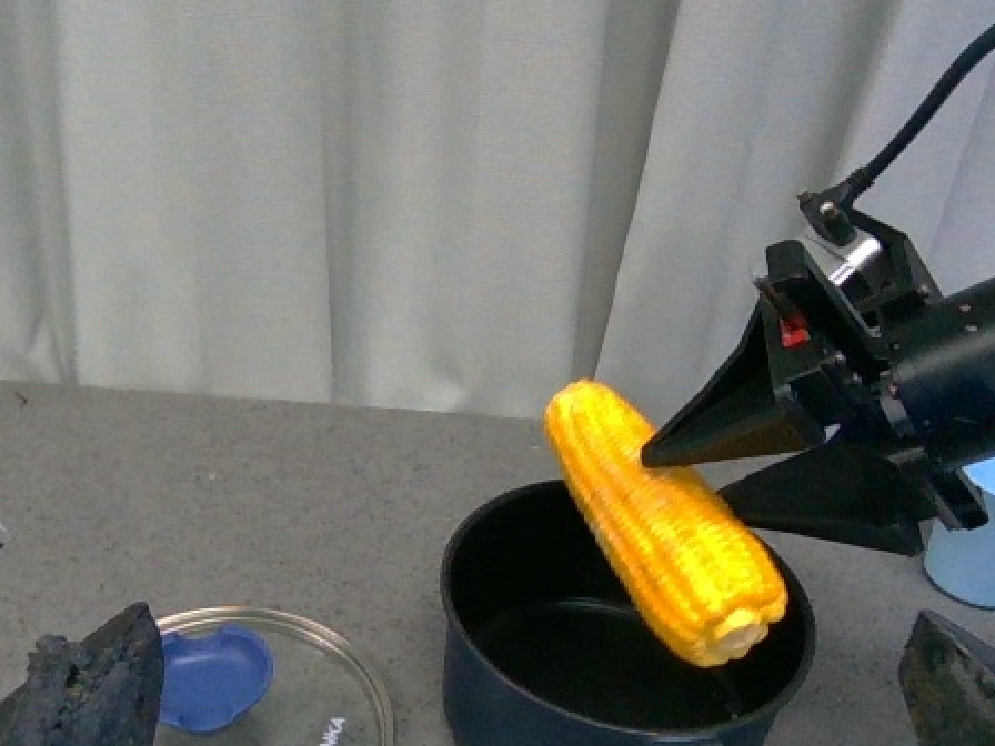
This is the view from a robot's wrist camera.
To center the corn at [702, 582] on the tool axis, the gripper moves 3.1 in right and 4.5 in down.
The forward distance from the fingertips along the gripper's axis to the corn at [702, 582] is 6.4 in.
